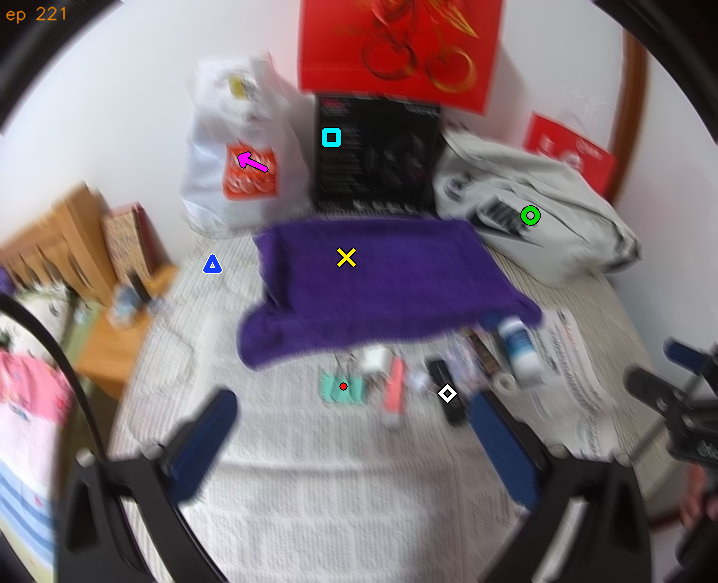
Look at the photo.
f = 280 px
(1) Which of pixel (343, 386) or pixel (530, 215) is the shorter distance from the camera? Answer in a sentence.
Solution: Pixel (343, 386) is closer to the camera.
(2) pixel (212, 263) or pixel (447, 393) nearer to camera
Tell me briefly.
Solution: Looks like pixel (447, 393).
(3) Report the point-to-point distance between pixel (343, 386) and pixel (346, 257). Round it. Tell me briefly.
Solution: Estimated: 21cm.
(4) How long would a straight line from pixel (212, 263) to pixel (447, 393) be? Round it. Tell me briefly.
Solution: 39cm or so.
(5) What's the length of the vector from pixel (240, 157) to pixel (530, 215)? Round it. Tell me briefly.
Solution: Somewhere around 46cm.
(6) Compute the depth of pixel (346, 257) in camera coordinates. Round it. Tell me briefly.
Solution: Roughly 41cm.
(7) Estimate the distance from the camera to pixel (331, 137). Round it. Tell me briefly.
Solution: 39cm from the camera.
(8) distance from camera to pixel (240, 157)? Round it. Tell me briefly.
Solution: About 34cm from the camera.
